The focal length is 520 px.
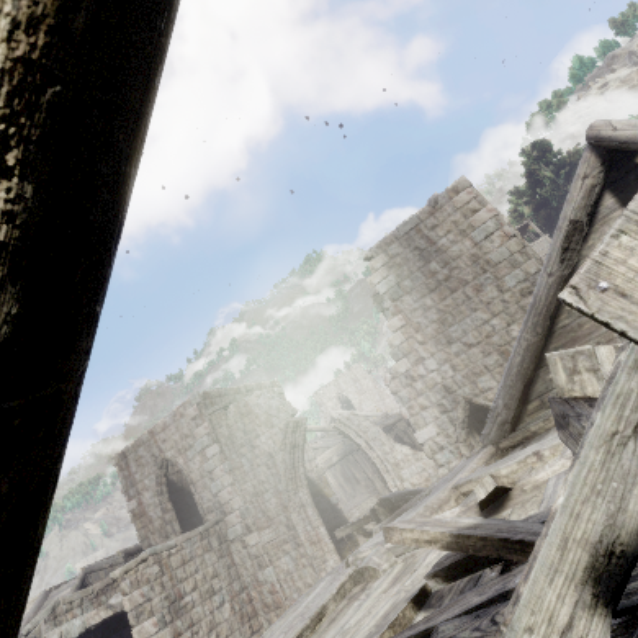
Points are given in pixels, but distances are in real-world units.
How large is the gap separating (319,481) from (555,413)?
76.0 feet

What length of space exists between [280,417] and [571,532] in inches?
746

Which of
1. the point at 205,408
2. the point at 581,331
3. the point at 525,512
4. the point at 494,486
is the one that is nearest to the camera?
the point at 525,512

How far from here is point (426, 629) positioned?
8.56ft

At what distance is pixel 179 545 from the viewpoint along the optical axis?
1881cm

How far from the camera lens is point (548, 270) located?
8888 millimetres

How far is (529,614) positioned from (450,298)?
1619 cm

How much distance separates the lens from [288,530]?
19986mm

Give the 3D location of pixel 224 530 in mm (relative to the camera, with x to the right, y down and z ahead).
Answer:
(-3683, 7804, 20787)

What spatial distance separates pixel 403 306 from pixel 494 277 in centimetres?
300

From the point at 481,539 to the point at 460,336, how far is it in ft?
47.9

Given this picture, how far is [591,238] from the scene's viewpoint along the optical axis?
8793 mm

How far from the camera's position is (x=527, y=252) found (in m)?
16.5

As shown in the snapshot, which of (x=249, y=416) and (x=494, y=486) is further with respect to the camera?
(x=249, y=416)

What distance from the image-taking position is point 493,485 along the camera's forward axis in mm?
4907

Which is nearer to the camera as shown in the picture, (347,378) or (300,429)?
(300,429)

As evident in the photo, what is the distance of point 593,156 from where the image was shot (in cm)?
845

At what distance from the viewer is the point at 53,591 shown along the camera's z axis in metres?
27.9

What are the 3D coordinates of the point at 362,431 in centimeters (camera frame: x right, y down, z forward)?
(133, 362, 1865)

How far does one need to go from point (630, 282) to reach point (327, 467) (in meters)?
32.6

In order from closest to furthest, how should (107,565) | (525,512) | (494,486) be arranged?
(525,512)
(494,486)
(107,565)

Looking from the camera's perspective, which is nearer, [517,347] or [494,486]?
[494,486]

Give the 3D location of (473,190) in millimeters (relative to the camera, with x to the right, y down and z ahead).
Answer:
(4828, -4173, 16887)
